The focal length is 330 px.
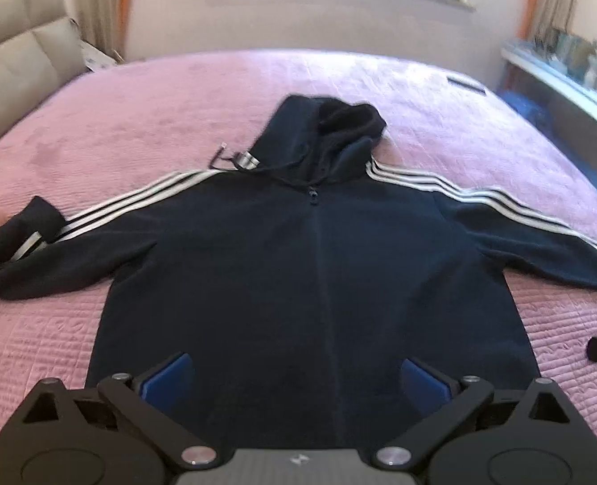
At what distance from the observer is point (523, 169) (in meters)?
0.644

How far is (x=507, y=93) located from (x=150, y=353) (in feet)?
7.649

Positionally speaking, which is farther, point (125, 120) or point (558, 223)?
point (125, 120)

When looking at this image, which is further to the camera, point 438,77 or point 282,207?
point 438,77

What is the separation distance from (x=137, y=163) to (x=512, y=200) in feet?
2.259

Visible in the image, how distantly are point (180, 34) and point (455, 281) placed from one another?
2103 millimetres

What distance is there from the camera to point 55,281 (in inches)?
13.93

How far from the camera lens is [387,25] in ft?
5.556

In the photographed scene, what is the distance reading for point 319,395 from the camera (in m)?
0.280

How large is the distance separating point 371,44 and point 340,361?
2.048m

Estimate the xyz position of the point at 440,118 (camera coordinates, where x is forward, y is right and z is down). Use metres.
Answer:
(0.794, 0.377, -0.342)

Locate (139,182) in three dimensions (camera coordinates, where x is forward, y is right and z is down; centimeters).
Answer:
(52.8, -27.6, -10.9)

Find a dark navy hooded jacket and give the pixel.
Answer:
(300,274)

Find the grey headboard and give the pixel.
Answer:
(1, 69)

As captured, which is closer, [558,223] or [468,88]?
[558,223]

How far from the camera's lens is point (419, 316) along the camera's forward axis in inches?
13.45

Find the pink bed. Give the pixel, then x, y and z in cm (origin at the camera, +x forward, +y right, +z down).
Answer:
[121, 109], at (79.8, -49.7, -39.1)

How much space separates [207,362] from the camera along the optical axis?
0.300m

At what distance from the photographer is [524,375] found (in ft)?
0.924

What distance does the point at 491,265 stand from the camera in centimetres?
39.9
